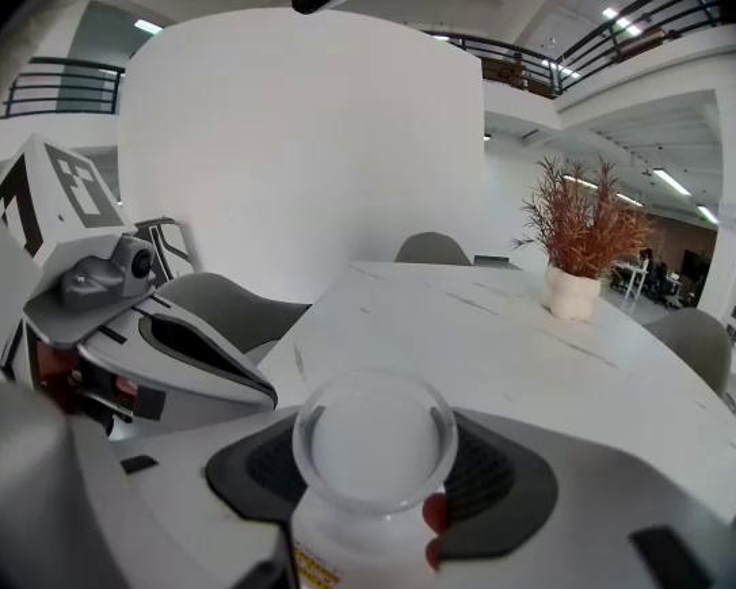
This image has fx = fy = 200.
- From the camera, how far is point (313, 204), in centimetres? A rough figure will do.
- The distance from the camera to point (313, 204) is 138 cm.
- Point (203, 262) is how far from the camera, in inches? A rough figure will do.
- The z-distance from the camera to point (203, 262) is 66 in.
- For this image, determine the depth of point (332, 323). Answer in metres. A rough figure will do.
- The estimated depth of point (332, 323) from the camera is 0.29 m.
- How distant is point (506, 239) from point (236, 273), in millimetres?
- The Euclidean distance from point (236, 273) to point (506, 239) measures 4472 mm.
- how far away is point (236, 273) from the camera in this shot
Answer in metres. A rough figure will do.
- The range from the camera to point (236, 273) is 1.69 m.
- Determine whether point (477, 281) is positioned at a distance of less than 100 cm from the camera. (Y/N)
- Y
